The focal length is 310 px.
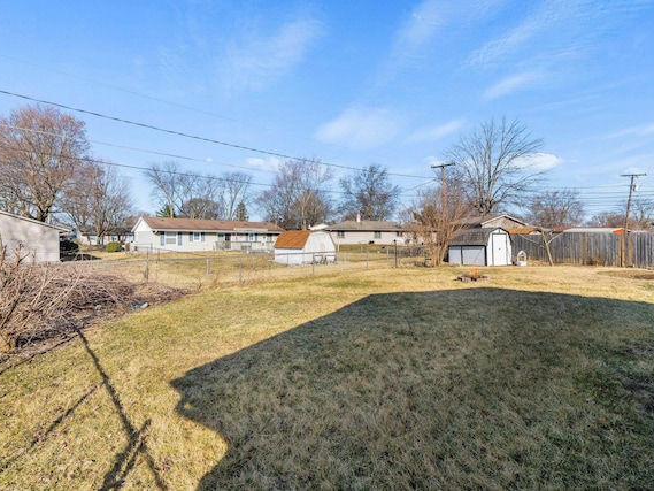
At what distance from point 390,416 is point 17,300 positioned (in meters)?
6.11

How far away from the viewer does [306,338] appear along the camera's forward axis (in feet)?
18.2

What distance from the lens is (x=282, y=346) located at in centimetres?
519

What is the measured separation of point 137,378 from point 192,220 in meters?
33.9

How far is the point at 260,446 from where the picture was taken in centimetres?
278

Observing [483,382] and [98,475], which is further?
[483,382]

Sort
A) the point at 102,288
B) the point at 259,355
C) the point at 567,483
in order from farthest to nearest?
the point at 102,288 → the point at 259,355 → the point at 567,483

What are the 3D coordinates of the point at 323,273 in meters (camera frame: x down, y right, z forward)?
(1.33, -0.14, 15.07)

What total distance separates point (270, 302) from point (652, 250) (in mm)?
17945

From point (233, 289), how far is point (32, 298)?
19.2 ft

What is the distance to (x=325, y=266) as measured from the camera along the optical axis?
18207 millimetres

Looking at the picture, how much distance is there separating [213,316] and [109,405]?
3.75 metres

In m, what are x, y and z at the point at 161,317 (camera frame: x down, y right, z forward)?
(1.67, -3.80, 7.25)

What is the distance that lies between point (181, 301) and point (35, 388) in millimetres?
5133

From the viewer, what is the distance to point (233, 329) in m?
6.26

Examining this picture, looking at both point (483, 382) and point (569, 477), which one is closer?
point (569, 477)

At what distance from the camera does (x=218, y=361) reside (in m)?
4.69

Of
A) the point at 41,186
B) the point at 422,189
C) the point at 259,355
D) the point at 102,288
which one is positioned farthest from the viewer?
the point at 41,186

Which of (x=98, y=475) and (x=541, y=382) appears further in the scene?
(x=541, y=382)

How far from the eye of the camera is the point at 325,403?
344 cm

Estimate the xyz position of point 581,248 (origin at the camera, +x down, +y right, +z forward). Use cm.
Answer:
(19, 1393, 1681)

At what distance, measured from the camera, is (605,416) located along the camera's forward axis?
116 inches

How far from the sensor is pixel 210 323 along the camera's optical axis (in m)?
6.70
